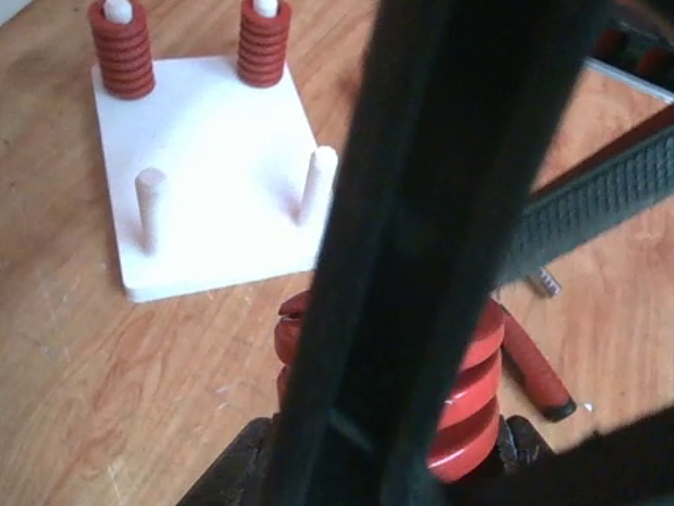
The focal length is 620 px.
Which lies at the greater depth: pixel (162, 454) or pixel (116, 59)? Reply in plain English. -> Pixel (116, 59), it's more distant.
does pixel (140, 297) sit further than 0.2 m away from the lens
(yes/no) -> Yes
camera to pixel (168, 421) distance pls
Reply in plain English. -> Estimated at 0.295 m.
Tell me the distance between the camera and pixel (536, 205). Reply in plain English. -> Approximately 0.089 m.
What's the z-distance of pixel (671, 51) from the camera? Reply in plain English. -> Roughly 0.511 m.
How far away from the viewer does pixel (203, 48) sit? Reply in plain English. -> Around 0.429 m.
Determine the distance from pixel (203, 48) to pixel (168, 421). Reply in plain English. -> Best guess: 0.257 m.
